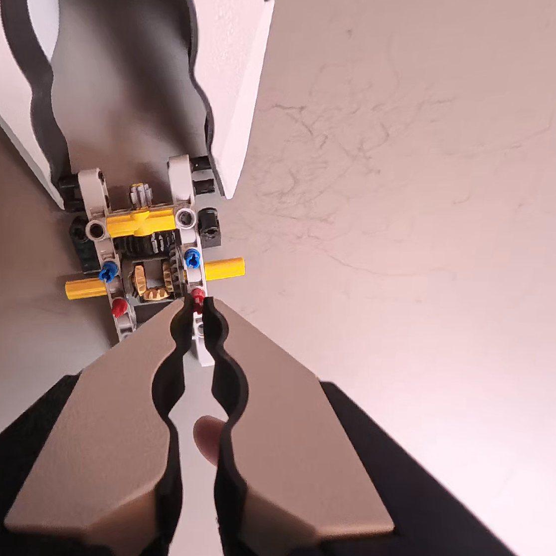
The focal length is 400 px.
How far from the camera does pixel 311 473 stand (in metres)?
0.070

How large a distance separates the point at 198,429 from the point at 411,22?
179 mm

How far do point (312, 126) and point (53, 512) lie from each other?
16.7cm

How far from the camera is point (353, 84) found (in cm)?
18.4

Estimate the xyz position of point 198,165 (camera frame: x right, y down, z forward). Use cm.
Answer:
(-3.0, -3.9, 14.8)

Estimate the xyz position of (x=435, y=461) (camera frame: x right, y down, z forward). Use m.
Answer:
(0.075, 0.093, 0.204)

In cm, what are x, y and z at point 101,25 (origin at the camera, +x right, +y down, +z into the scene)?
(-7.1, -9.7, 16.3)

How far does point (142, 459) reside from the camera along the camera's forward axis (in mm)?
67

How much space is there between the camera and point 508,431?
21.0 centimetres

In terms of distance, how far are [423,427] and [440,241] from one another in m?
0.087

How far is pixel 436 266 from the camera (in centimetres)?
19.7

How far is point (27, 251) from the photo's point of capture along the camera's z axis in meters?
0.161

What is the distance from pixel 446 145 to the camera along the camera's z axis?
194 mm

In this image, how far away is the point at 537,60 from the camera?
19.8 centimetres

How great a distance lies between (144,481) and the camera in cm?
6.2
